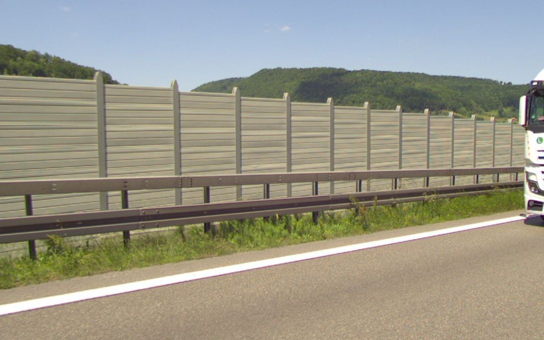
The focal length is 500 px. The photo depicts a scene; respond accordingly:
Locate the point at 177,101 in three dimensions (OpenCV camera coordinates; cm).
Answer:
(-247, -171, 1293)

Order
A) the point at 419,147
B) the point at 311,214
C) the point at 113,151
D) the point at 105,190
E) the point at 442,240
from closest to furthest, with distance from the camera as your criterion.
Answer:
1. the point at 105,190
2. the point at 442,240
3. the point at 311,214
4. the point at 113,151
5. the point at 419,147

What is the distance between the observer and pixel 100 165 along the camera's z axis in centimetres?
1172

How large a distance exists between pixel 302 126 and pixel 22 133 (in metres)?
8.29

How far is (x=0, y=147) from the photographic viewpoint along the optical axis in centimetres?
1035

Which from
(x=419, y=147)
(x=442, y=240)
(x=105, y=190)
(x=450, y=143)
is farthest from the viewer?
(x=450, y=143)

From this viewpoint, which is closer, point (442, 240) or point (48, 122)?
point (442, 240)

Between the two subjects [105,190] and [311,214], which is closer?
[105,190]

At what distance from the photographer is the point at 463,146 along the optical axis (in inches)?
890

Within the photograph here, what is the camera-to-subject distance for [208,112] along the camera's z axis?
13.6 m

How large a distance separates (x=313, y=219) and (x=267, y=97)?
233 inches

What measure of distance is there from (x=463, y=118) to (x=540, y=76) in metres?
11.6

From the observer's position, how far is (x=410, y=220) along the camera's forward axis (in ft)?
36.0

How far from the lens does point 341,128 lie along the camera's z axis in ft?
56.3

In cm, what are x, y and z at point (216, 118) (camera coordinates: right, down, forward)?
(-154, -137, 1380)

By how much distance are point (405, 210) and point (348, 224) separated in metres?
2.49

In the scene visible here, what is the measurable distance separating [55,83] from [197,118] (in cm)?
371

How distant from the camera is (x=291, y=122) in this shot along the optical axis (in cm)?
1564

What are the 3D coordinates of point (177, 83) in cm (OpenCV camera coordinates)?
(-246, -218, 1289)

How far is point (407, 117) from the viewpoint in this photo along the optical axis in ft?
64.6

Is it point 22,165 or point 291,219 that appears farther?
point 22,165

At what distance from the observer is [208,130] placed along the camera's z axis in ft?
44.7

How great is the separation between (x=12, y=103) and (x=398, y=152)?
13.8 metres
